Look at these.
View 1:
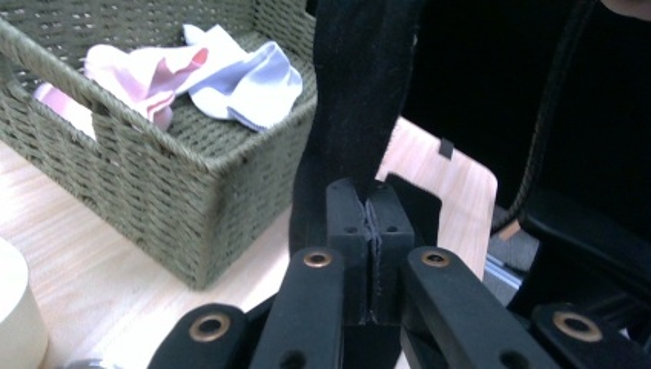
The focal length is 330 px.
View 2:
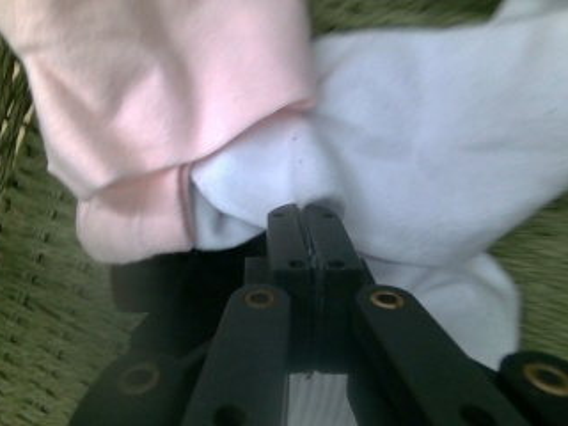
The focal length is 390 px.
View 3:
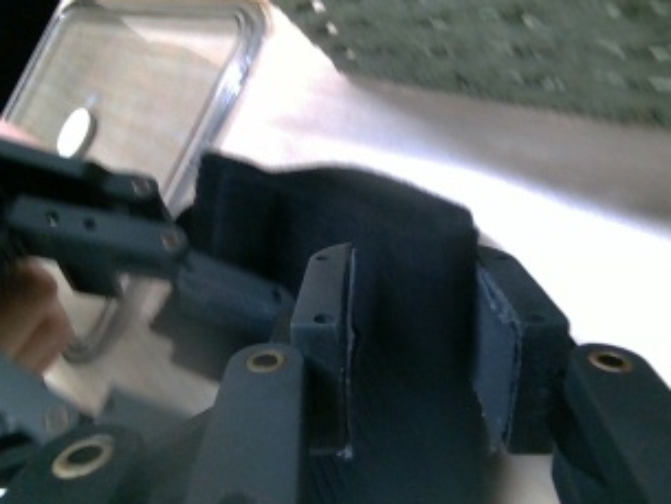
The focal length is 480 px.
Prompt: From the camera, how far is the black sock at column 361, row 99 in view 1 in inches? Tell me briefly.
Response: Maybe 4.0 inches.

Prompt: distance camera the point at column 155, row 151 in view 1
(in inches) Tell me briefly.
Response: Somewhere near 6.6 inches.

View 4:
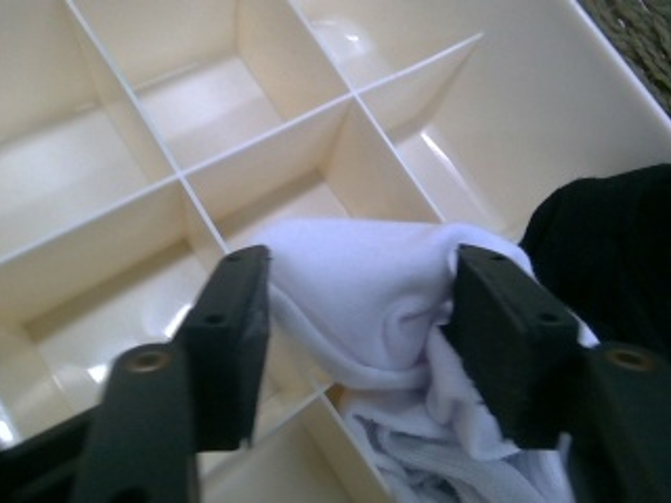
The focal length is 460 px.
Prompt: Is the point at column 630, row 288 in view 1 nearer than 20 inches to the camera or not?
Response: Yes.

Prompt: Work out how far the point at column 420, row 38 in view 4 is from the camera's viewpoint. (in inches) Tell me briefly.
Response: Somewhere near 7.0 inches.

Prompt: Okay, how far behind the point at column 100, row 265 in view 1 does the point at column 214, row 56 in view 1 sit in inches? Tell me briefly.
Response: Estimated 6.5 inches.

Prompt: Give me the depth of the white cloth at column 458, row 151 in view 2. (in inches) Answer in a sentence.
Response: The white cloth at column 458, row 151 in view 2 sits about 5.1 inches away.

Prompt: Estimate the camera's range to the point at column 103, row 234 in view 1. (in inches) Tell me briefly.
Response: Roughly 9.3 inches.

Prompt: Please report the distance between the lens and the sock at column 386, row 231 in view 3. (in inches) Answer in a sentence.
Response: I'd estimate 4.3 inches.

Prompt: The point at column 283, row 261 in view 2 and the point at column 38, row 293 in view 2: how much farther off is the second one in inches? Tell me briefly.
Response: Looks like 3.8 inches.

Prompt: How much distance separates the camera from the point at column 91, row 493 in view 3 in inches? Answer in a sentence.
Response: I'd say 2.0 inches.

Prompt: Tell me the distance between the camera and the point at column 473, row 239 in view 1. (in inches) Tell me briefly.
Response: Depth: 14.7 inches.

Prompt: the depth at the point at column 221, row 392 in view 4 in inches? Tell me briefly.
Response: Roughly 2.7 inches.

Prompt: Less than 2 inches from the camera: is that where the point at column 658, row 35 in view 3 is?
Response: No.

